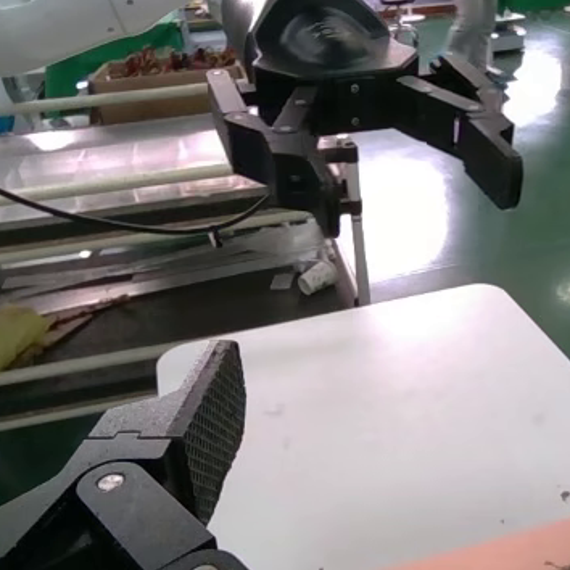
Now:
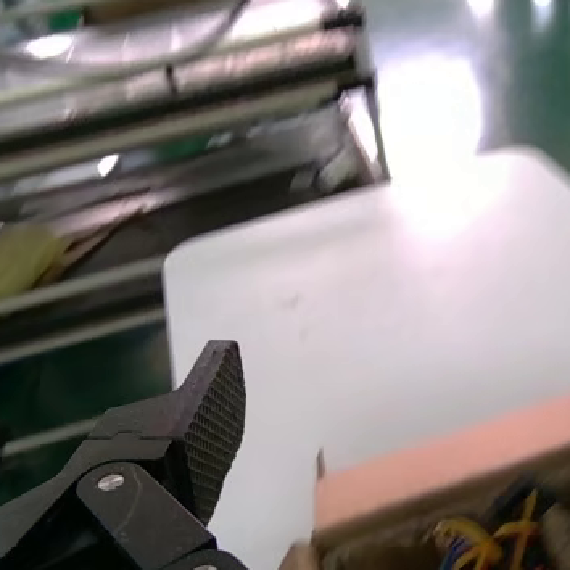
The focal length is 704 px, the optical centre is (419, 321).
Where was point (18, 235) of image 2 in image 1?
[2, 312]
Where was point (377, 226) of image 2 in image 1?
[357, 345]
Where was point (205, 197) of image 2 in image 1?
[186, 289]
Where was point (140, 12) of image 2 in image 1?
[146, 114]
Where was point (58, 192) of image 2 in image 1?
[40, 270]
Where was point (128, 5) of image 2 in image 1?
[135, 108]
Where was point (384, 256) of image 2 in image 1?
[362, 374]
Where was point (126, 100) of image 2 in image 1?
[132, 202]
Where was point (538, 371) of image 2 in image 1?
[496, 493]
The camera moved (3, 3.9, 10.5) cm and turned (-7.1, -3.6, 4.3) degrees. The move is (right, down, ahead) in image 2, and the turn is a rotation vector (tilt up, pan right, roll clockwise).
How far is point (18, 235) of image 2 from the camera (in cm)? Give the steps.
Same point in image 1: (2, 312)
Lens distortion: small
Corrected for the turn = (2, 312) rotated by (7.1, 3.6, -4.3) degrees = (55, 255)
Disparity in x = 55 − 18 = 37 px
Pixels from centre = 55 − 419 = -364 px
Depth = (focal length × move right − pixels from centre × move ahead) / disparity = (704 × 3 − (-364) × 10.5) / 37 = (2112 − (-3822)) / 37 = 5934 / 37 = 160.4 cm
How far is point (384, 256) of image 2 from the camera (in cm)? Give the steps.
Same point in image 1: (362, 374)
Lens distortion: small
Corrected for the turn = (362, 374) rotated by (7.1, 3.6, -4.3) degrees = (407, 289)
Disparity in y = 289 − 256 = 33 px
Pixels from centre = 289 − 321 = -32 px
Depth = (focal length × move down − pixels from centre × move ahead) / disparity = (704 × 3.9 − (-32) × 10.5) / 33 = (2745.6 − (-336)) / 33 = 3081.6 / 33 = 93.4 cm
